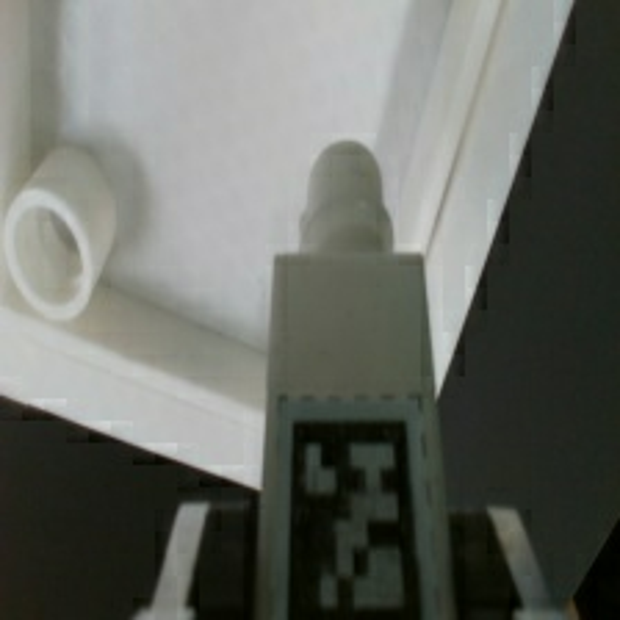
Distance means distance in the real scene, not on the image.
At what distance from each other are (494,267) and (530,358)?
0.129 feet

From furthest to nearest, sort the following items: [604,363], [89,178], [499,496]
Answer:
[499,496], [604,363], [89,178]

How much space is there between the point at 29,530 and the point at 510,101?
0.279 metres

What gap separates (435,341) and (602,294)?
0.309 ft

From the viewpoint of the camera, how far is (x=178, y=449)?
0.201 m

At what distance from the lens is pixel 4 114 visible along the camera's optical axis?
0.168m

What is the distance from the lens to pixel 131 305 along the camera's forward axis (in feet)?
0.658

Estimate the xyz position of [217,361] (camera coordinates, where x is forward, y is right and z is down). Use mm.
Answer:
(201, -45, 15)

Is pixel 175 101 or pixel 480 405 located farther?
pixel 480 405

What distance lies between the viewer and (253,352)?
0.213 m

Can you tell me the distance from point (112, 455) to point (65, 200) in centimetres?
10.0

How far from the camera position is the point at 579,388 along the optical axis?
0.761 ft

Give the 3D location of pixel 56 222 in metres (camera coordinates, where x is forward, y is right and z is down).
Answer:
(0.185, -0.108, -0.019)

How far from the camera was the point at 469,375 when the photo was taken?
0.230 meters

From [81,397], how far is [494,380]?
200 mm

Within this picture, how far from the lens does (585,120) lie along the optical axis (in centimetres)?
18.6

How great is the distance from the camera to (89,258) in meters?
0.171

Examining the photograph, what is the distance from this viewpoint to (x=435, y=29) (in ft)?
0.564

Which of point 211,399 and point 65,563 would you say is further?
point 65,563

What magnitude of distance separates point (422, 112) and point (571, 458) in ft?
0.496

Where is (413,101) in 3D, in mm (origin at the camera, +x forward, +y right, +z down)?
(182, 41, -48)

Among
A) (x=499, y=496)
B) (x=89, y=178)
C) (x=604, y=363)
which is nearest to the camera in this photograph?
(x=89, y=178)

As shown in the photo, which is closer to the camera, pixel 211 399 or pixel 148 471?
pixel 211 399
